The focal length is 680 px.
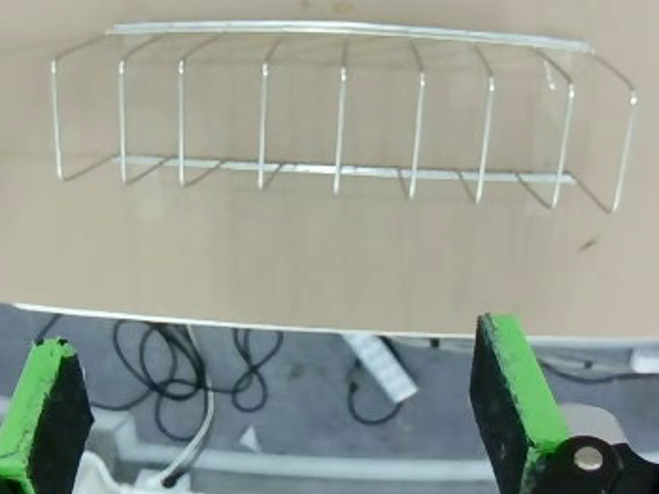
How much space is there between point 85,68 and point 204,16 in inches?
3.48

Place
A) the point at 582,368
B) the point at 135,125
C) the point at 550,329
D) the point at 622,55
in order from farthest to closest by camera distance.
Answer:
1. the point at 582,368
2. the point at 550,329
3. the point at 135,125
4. the point at 622,55

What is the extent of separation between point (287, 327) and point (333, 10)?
0.718 feet

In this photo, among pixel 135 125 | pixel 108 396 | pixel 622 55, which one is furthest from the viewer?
pixel 108 396

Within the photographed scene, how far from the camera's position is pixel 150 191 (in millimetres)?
451

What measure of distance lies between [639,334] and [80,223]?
413 millimetres

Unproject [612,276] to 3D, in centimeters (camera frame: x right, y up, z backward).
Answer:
(19.9, -2.3, -45.5)

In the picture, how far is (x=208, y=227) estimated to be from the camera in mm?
458

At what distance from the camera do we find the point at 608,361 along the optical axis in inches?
58.88

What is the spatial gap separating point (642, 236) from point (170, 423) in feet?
4.66

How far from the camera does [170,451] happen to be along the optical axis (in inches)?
65.02

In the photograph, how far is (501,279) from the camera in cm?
46.0

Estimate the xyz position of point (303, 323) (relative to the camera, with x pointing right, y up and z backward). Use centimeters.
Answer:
(-1.8, -5.4, -48.1)

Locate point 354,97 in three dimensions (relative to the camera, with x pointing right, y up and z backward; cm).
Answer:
(1.6, 9.2, -41.8)

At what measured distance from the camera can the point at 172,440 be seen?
1664 mm

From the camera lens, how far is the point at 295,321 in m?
0.48

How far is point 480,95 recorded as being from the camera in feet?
1.36

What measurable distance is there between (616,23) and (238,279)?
0.994ft

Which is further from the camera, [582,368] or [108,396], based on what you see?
[108,396]

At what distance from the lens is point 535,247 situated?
1.478ft

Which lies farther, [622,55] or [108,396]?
[108,396]

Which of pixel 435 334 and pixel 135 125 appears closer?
pixel 135 125

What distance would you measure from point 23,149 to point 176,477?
52.22 inches
